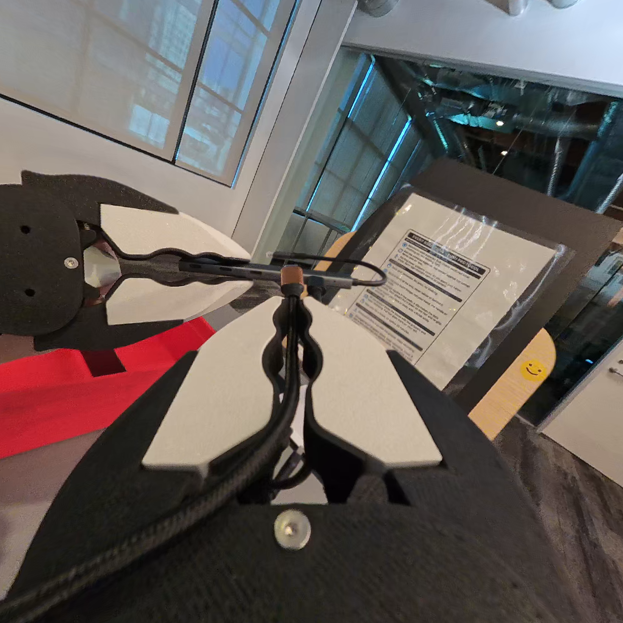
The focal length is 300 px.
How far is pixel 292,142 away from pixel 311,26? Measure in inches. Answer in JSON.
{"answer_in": 41.0}

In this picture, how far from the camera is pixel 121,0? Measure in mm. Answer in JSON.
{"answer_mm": 2039}

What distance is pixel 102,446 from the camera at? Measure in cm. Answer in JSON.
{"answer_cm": 6.5}

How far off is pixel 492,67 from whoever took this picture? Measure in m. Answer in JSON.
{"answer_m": 2.349}

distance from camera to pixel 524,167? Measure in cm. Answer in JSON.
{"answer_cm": 480.2}

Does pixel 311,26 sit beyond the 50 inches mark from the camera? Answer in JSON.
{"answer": true}

